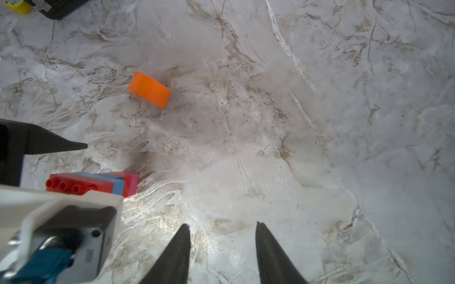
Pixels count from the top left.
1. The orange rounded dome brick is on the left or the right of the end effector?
Left.
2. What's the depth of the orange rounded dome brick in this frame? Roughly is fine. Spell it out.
Twenty-five centimetres.
